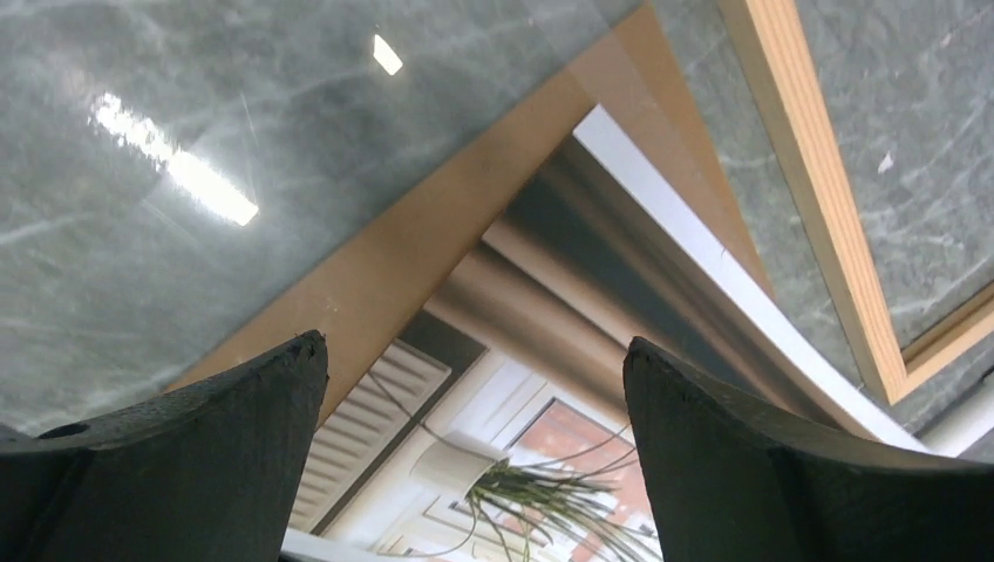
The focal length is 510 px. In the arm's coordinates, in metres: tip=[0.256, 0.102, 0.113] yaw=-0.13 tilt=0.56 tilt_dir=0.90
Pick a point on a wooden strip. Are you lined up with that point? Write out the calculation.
Wooden strip: pixel (964, 327)
Going straight down, the gripper lands at: (416, 236)
Error right in the picture ≈ 0.402 m
Error up in the picture ≈ -0.102 m
Picture right, in the arm's axes = (cos(yaw), sin(yaw)) = (cos(-0.13), sin(-0.13)) = (0.992, -0.130)
Picture up, in the arm's axes = (-sin(yaw), cos(yaw)) = (0.130, 0.992)
Move = error right × picture right + error up × picture up = 0.402 × (0.992, -0.130) + (-0.102) × (0.130, 0.992) = (0.386, -0.153) m
New position = tip + move = (0.256, 0.102) + (0.386, -0.153) = (0.642, -0.051) m
Distance to move = √(0.386² + (-0.153)²) = 0.415 m
Lined up (within 0.02 m)? 0.415 ≥ 0.02, so no
